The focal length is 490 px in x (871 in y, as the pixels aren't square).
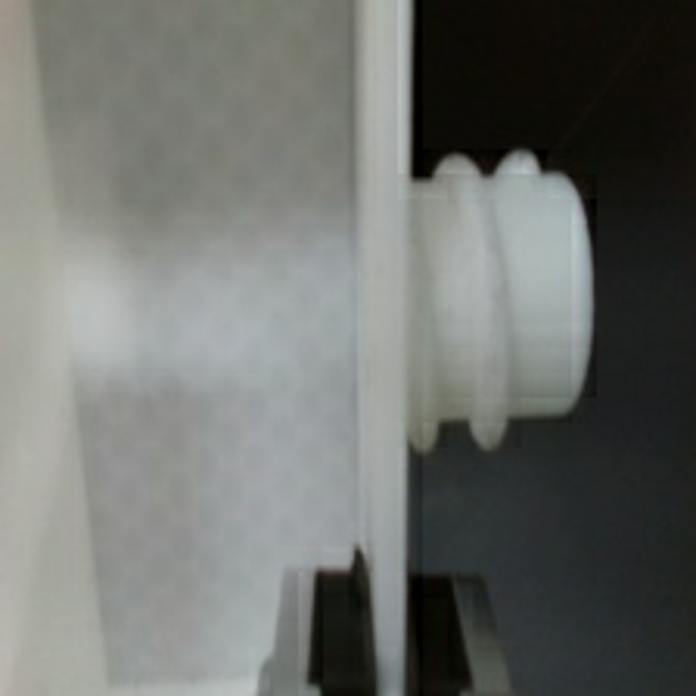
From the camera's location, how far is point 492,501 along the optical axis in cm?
13.6

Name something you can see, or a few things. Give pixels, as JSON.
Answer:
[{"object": "ribbed white peg", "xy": [498, 296]}]
